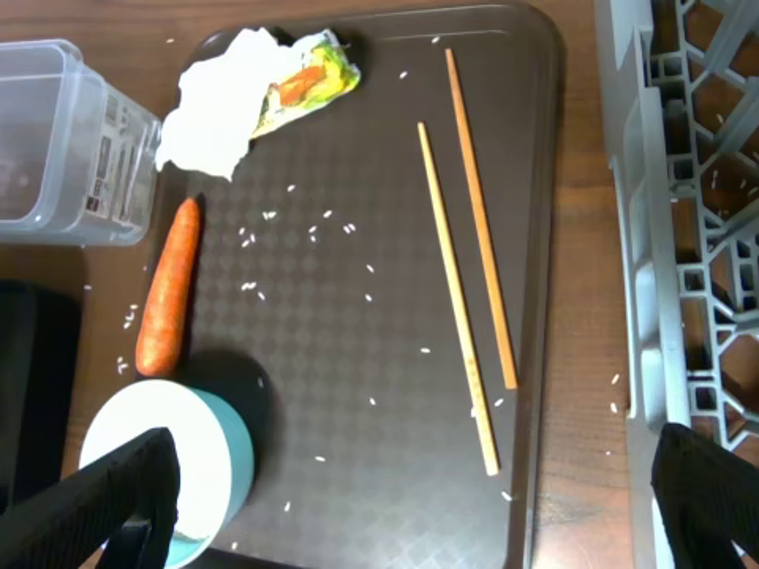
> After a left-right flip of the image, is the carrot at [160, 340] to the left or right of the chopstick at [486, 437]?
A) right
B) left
A
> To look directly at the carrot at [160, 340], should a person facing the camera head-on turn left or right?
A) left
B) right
B
